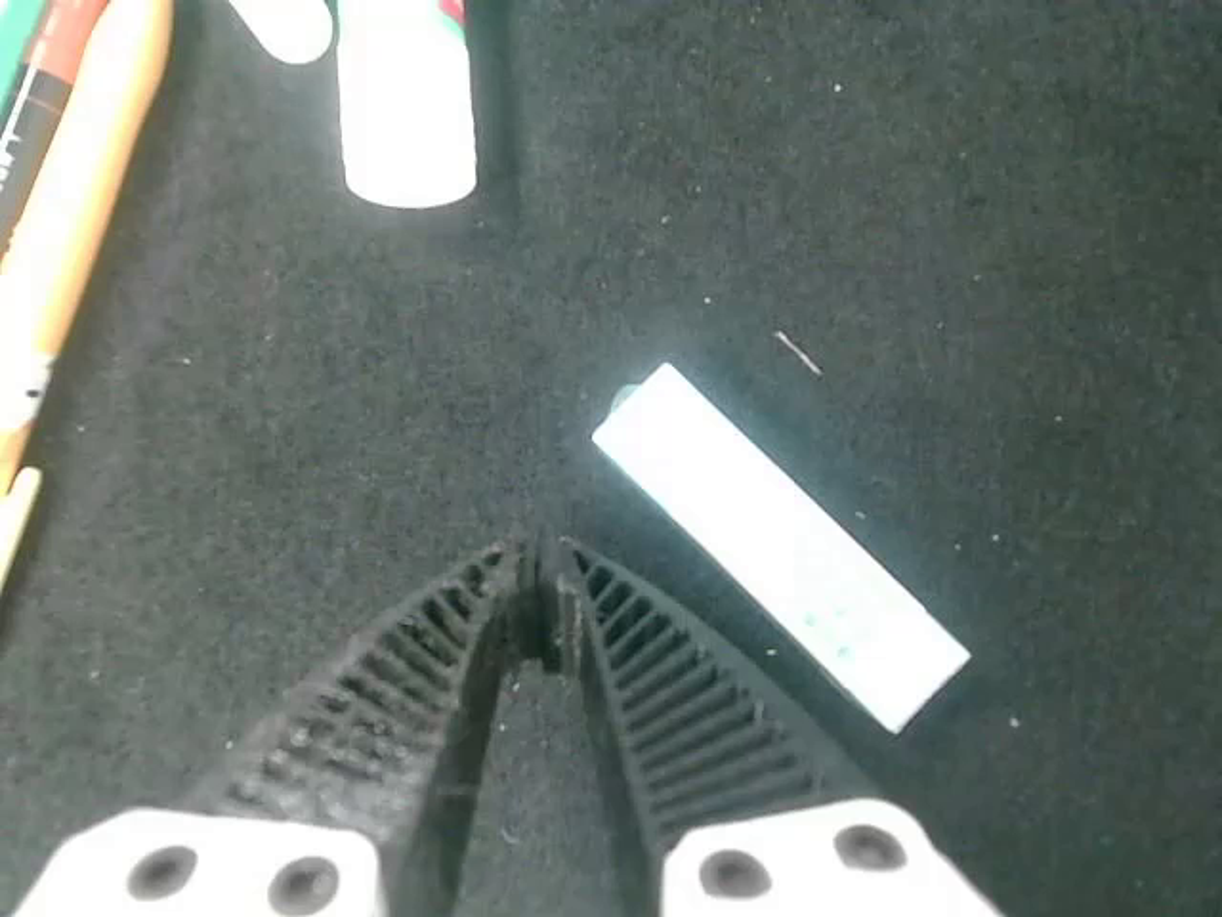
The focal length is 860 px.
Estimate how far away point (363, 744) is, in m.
0.090
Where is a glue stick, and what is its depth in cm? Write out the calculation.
Position in the image: (405, 100)
Opposite edges: (341, 106), (471, 99)
Apparent size = √((471 - 341)² + (106 - 99)²) = 130 px
Real size ≈ 2.0 cm
Depth = focal length · real size / apparent size = 860 · 2.0 / 130 = 13.2 cm
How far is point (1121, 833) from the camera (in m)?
0.130
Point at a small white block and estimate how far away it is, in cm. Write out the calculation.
Position in the image: (774, 545)
Opposite edges: (628, 395), (932, 696)
Apparent size = √((932 - 628)² + (696 - 395)²) = 428 px
Real size ≈ 6.0 cm
Depth = focal length · real size / apparent size = 860 · 6.0 / 428 = 12.1 cm
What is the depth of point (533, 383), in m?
0.142
